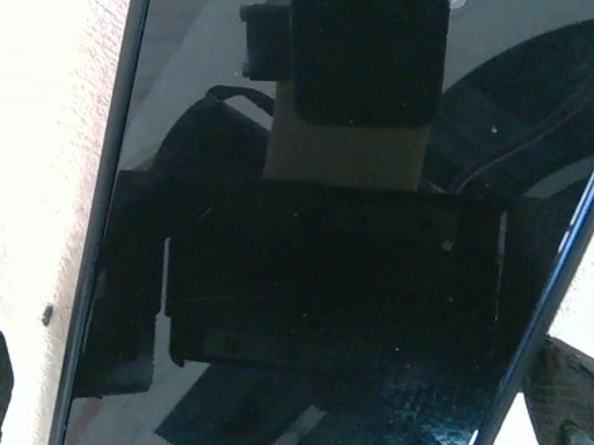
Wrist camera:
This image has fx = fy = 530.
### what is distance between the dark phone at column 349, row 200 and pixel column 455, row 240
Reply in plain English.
My estimate is 19 mm.

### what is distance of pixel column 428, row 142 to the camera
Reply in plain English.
Its depth is about 89 mm.

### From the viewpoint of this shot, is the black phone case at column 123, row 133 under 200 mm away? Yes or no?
Yes

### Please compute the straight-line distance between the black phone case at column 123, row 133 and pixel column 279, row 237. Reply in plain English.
roughly 33 mm

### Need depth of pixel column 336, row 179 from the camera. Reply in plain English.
Looks like 92 mm.

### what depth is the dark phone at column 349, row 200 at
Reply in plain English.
The camera is 92 mm from the dark phone at column 349, row 200.

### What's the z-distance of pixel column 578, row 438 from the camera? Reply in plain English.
Somewhere near 88 mm.

